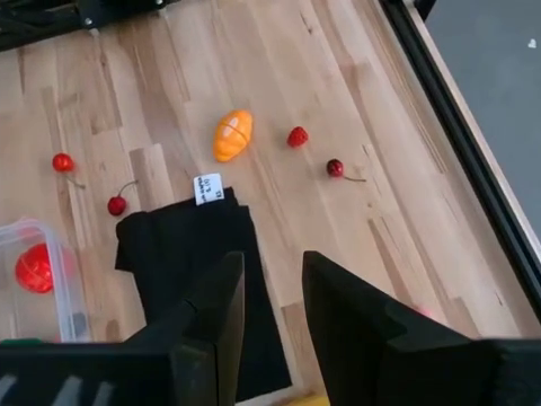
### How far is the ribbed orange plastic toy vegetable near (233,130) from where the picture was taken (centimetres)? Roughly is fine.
I'd say 46 centimetres.

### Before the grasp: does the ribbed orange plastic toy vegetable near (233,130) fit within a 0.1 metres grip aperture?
yes

